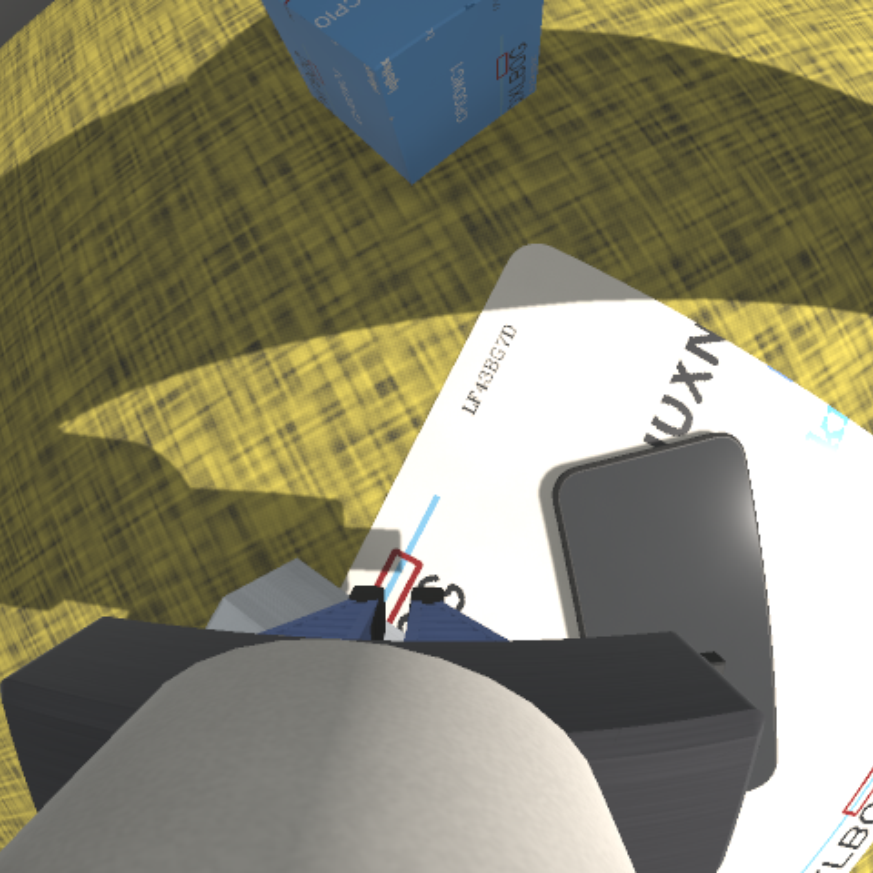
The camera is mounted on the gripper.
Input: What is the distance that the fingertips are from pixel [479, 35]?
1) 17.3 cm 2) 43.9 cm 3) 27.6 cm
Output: 1)
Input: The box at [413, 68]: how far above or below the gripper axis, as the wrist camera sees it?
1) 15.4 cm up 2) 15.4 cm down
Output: 1)
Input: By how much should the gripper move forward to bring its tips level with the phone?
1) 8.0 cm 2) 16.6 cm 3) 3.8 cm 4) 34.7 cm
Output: 3)
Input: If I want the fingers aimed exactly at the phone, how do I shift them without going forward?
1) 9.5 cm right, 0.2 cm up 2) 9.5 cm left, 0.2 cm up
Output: 1)
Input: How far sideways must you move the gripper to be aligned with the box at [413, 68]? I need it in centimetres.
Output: 0.4 cm right
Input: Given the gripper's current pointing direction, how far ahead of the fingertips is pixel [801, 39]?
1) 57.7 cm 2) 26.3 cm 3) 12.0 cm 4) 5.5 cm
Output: 4)
